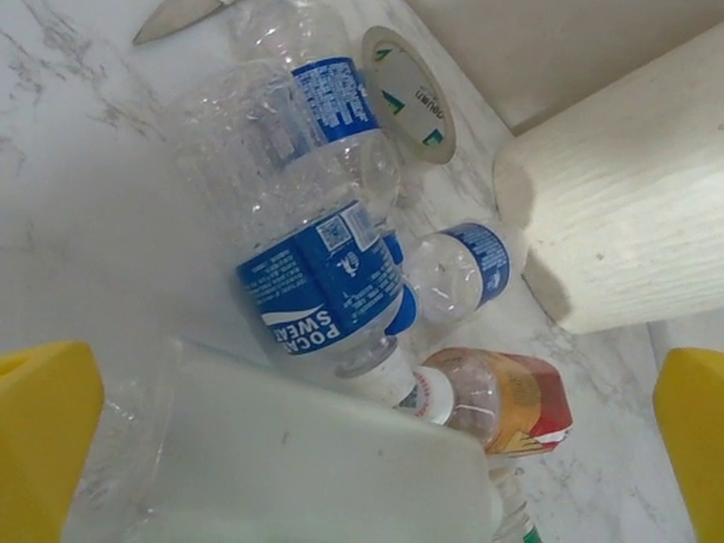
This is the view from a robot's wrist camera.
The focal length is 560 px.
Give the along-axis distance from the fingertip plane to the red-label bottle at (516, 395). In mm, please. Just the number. 142
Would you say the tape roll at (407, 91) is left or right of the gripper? right
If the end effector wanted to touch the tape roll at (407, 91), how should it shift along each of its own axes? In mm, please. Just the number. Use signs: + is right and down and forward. [20, 58, 326]
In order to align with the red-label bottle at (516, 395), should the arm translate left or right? right
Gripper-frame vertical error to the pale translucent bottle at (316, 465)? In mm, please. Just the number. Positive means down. 89
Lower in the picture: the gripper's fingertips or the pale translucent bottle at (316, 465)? The pale translucent bottle at (316, 465)
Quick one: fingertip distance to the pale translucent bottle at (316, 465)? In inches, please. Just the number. 4.0
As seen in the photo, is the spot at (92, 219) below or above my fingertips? Above
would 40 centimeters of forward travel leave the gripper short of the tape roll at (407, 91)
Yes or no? No
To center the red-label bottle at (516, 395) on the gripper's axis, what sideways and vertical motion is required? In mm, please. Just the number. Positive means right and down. [75, 167]
